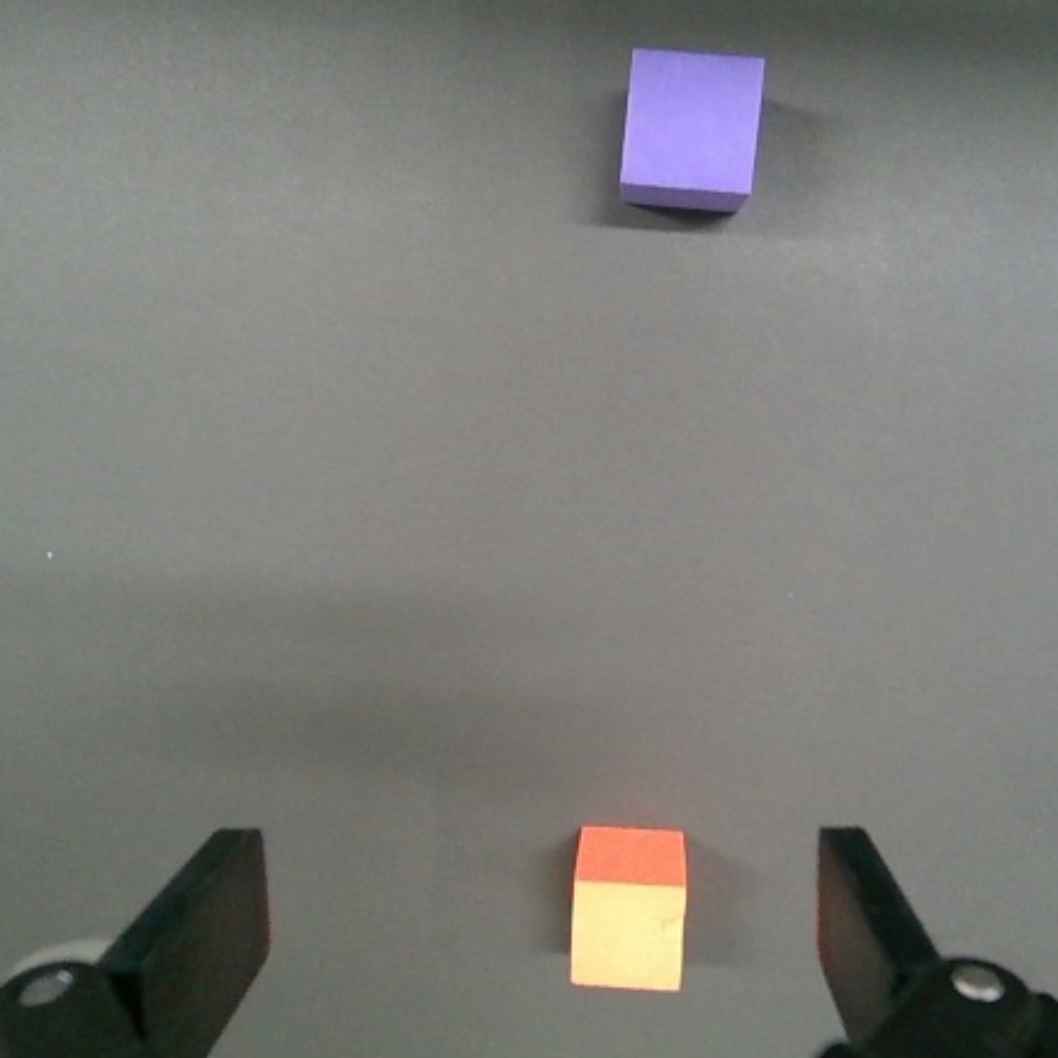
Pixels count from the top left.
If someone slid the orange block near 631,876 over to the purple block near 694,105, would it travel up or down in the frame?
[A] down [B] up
[B]

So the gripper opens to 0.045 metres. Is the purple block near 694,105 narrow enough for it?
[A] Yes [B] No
[B]

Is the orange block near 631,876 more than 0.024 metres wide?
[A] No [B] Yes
[B]

